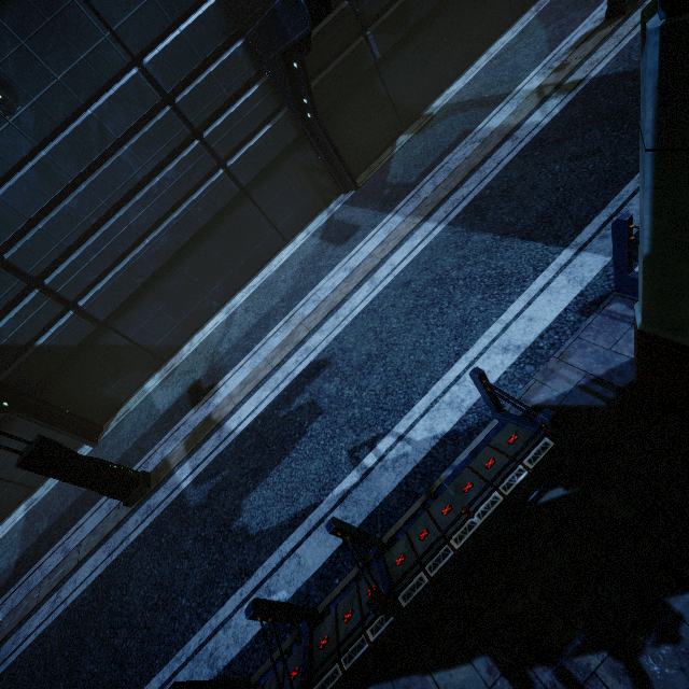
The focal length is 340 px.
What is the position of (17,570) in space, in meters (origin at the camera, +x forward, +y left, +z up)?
(9.20, 8.73, -6.03)

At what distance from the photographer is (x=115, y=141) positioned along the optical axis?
29.1 feet

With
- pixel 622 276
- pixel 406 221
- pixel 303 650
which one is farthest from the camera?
pixel 406 221

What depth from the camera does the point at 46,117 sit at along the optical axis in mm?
8258

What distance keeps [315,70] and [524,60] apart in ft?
21.2

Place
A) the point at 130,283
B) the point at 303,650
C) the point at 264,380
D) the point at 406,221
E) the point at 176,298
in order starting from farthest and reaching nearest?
1. the point at 176,298
2. the point at 130,283
3. the point at 406,221
4. the point at 264,380
5. the point at 303,650

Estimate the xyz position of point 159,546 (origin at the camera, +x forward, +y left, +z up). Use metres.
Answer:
(6.79, 3.64, -3.98)

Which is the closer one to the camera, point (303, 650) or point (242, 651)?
point (303, 650)

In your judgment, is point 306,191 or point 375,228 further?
point 306,191

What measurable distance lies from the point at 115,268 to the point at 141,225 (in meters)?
1.48

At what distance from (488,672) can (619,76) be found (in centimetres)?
1110

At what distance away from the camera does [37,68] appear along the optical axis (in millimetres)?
7871

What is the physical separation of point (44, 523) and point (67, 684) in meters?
5.48

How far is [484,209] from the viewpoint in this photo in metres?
7.46

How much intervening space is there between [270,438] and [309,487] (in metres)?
1.56

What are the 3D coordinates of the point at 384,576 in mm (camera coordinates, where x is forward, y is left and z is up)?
(3701, -434, -2493)

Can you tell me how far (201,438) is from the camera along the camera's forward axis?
26.6ft

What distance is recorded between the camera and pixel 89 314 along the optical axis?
10.5 metres

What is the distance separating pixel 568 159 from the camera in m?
6.94

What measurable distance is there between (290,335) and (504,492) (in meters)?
6.24

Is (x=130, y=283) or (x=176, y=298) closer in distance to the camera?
(x=130, y=283)

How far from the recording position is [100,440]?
11148 millimetres

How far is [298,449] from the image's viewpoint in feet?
20.7
